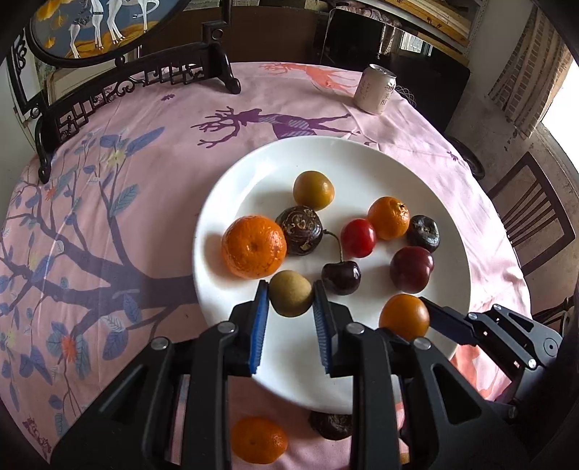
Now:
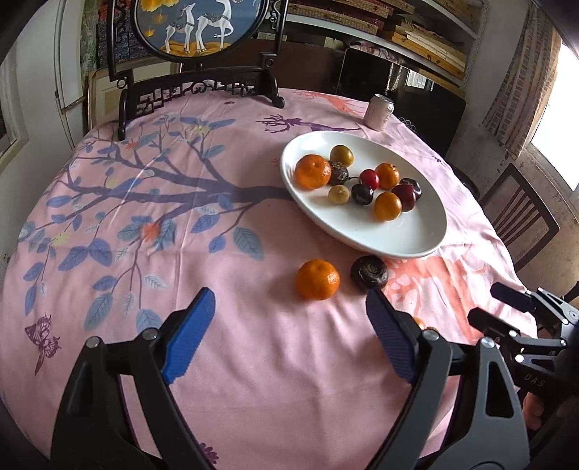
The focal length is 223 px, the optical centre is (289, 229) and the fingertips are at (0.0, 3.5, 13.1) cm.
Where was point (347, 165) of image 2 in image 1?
[321, 207]
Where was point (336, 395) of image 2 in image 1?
out of view
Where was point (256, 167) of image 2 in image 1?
[175, 231]
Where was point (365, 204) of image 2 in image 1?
[346, 293]
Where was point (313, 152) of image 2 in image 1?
[265, 185]
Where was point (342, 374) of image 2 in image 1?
out of view
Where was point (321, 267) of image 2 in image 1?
[257, 441]
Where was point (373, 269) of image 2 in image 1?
[341, 419]
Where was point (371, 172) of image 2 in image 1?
[362, 224]
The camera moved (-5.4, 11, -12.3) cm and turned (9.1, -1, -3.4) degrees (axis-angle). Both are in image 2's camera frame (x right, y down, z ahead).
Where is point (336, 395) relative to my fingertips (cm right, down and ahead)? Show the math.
Match in image 1: out of view, so can't triangulate
Estimated depth ≈ 14.2 cm
Right of the camera ≈ 3.8 cm
Down from the camera ≈ 13.6 cm
From the fingertips = (right, down, depth) - fingertips = (3.8, 13.6, 14.2) - (0.0, 3.5, 13.1) = (3.8, 10.1, 1.1) cm
Would closing now pinch that exact spot? no
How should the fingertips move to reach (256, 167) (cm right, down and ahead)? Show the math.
Match in image 1: (175, 231)
Lens distortion: small
Corrected for the turn = (175, 231) rotated by (-9.1, 1, 3.4) degrees = (178, 260)
Parallax in y = 260 - 167 = 93 px
Pixels from centre = 260 - 229 = 31 px
Depth = (focal length × move down - pixels from centre × move ahead) / parallax = (223 × 11 - 31 × (-12.3)) / 93 = (2453 - (-381.3)) / 93 = 2834.3 / 93 = 30.5 cm
Right of the camera ≈ -4.6 cm
Down from the camera ≈ -8.7 cm
From the fingertips = (right, down, depth) - fingertips = (-4.6, -8.7, 30.5) - (0.0, 3.5, 13.1) = (-4.6, -12.2, 17.4) cm
Would closing now pinch that exact spot? no
